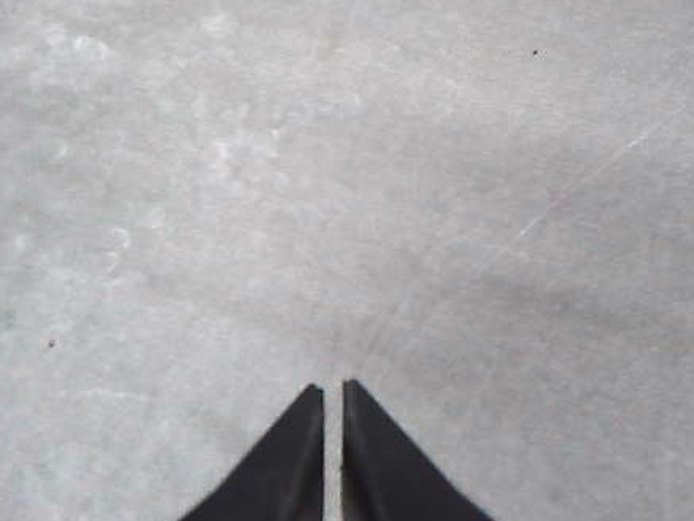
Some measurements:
Along the viewing direction, how far away is the spot at (27, 5)?
(1) 579 millimetres
(2) 841 millimetres
(3) 1220 millimetres
(4) 399 millimetres
=> (4) 399 millimetres
Distance of the spot at (158, 232) from the lens?
(1) 1512 millimetres
(2) 344 millimetres
(3) 721 millimetres
(4) 164 millimetres
=> (2) 344 millimetres
distance the spot at (158, 232) and the spot at (439, 493)
(1) 493 millimetres
(2) 279 millimetres
=> (2) 279 millimetres
